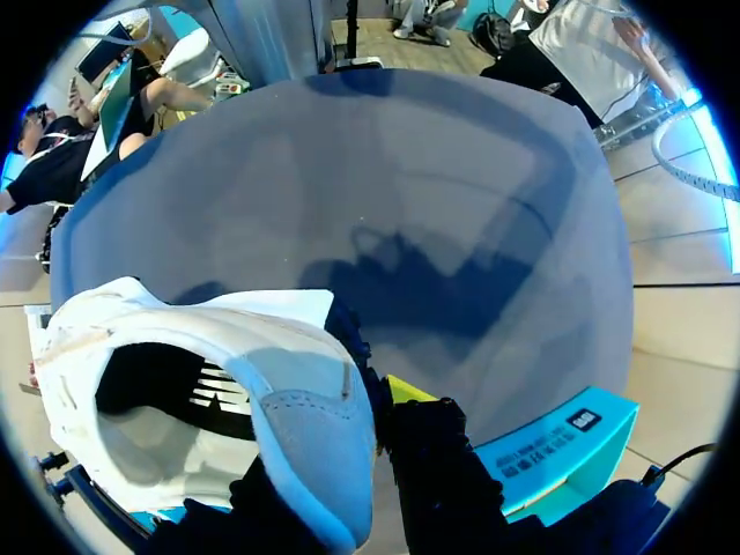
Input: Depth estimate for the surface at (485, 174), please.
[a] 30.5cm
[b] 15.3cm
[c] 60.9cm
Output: a
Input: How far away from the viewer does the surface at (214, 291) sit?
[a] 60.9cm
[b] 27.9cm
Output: b
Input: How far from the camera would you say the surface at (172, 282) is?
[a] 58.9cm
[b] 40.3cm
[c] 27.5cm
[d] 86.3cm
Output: c
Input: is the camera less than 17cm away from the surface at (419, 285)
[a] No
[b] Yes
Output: a
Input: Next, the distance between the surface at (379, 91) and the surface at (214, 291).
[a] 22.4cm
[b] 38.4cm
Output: b
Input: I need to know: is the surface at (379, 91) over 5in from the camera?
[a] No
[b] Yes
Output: b
